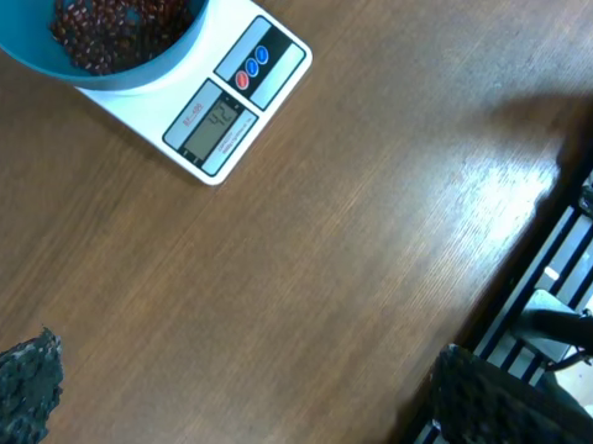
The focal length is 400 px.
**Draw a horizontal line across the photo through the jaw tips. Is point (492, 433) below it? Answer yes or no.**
Yes.

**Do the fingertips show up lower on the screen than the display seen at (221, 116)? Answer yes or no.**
Yes.

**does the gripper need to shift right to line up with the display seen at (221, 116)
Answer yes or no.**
No.

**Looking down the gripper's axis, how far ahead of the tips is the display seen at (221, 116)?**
11.0 inches ahead.

